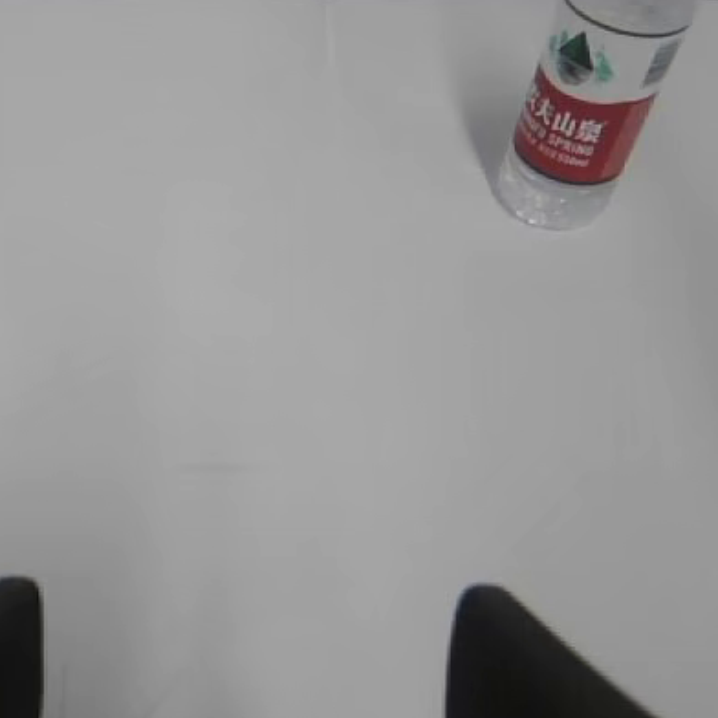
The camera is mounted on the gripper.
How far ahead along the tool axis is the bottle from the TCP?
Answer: 352 mm
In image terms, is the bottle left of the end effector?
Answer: No
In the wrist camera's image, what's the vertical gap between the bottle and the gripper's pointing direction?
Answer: 67 mm up
